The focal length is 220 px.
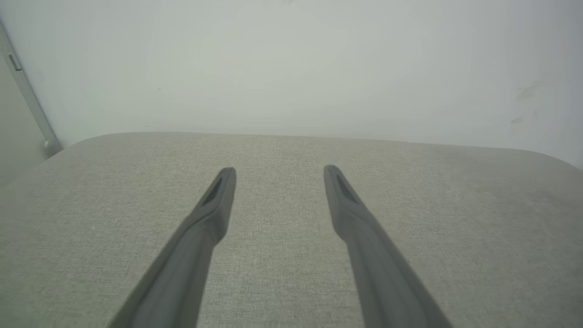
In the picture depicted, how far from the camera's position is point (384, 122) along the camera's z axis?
655 millimetres

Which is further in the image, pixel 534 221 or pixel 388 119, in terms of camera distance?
pixel 388 119

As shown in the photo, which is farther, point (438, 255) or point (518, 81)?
point (518, 81)

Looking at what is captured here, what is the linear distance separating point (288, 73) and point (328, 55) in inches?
4.24

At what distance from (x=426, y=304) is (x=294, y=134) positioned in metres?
0.617

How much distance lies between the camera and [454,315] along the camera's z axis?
185 mm

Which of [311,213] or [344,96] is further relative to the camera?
[344,96]

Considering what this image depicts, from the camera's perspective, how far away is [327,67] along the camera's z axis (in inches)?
22.41

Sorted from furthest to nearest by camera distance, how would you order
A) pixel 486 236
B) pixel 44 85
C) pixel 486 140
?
pixel 486 140 → pixel 44 85 → pixel 486 236

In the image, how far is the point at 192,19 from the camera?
50.4 cm

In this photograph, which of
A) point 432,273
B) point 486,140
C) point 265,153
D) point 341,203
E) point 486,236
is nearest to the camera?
point 341,203

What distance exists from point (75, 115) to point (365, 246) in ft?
2.769

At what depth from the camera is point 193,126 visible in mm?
637

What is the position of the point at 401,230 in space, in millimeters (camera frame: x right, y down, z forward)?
(128, 87, 256)

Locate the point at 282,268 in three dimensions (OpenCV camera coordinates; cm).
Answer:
(-0.7, 10.6, 20.9)

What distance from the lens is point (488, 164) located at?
1.342 ft

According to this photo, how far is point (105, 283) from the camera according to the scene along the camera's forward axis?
0.605 feet

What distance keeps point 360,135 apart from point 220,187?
0.634 m

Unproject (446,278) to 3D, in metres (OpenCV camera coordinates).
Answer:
(0.152, 0.120, 0.211)

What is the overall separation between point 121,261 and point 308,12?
0.560 metres

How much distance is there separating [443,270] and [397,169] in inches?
7.02

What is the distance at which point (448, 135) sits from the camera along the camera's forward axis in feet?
2.251

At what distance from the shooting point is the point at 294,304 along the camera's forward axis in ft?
0.604
